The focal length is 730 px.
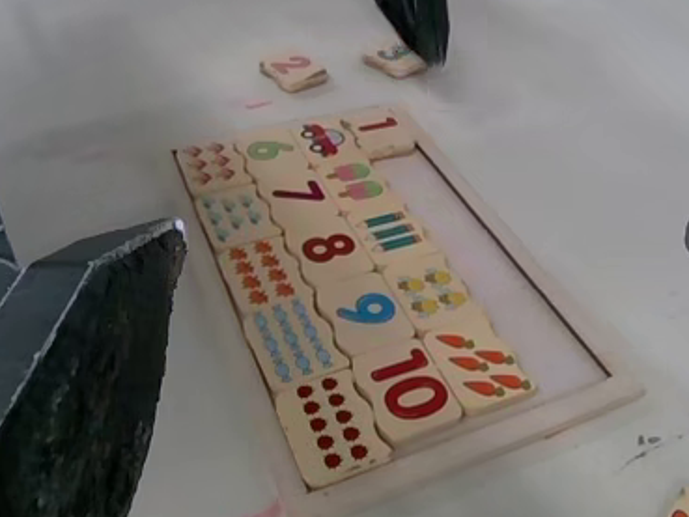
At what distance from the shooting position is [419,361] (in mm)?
256

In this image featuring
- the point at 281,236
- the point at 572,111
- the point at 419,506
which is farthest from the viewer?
the point at 572,111

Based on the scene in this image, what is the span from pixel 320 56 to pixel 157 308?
0.356 metres

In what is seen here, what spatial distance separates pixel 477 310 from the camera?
10.82 inches

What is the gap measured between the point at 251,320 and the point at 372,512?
8.3 centimetres

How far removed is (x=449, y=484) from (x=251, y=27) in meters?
0.325

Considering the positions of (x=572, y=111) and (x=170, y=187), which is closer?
(x=170, y=187)

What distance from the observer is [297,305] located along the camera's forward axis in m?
0.274

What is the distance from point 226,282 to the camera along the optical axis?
0.282 metres

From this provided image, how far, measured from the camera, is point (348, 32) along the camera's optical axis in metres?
0.451

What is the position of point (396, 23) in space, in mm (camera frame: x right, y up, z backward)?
(26, 118, -356)

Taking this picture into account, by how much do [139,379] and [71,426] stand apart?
0.66 inches

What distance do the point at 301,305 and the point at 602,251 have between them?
0.428 feet

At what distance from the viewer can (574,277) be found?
29.4 cm

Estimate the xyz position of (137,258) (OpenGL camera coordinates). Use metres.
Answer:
(-0.025, 0.000, -0.090)

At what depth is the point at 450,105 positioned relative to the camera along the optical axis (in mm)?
388

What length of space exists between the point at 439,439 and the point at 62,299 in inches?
7.17

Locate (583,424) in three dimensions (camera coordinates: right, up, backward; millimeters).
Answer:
(79, -55, -243)

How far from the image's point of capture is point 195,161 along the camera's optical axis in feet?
1.114

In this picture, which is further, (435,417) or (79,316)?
(435,417)

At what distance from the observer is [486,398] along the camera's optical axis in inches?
9.68

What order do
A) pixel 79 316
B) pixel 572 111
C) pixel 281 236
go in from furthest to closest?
pixel 572 111 → pixel 281 236 → pixel 79 316

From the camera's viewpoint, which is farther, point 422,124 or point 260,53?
point 260,53
